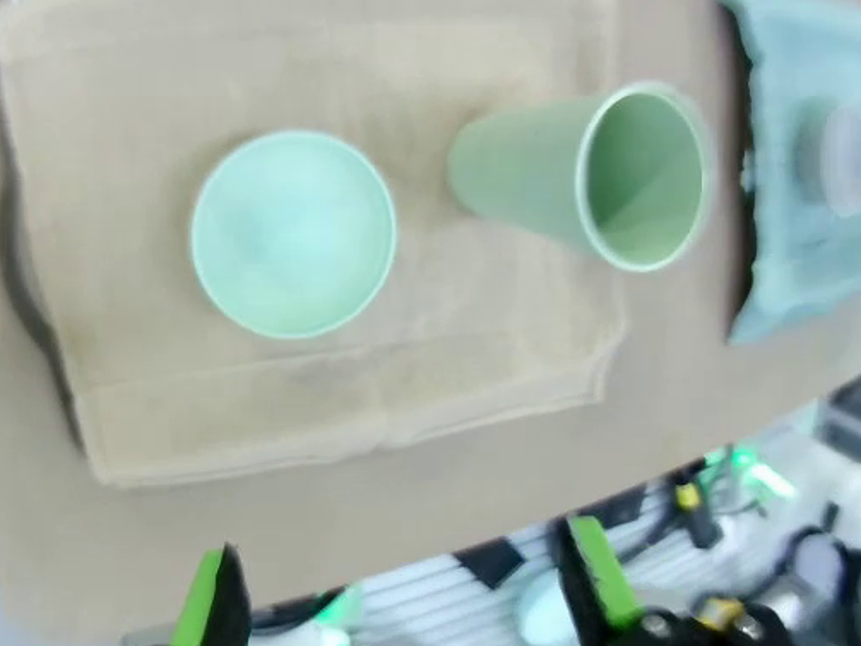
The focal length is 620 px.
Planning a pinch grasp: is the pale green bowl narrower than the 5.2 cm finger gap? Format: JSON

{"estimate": false}

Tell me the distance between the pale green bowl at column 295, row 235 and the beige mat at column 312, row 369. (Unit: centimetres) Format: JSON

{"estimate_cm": 10.1}

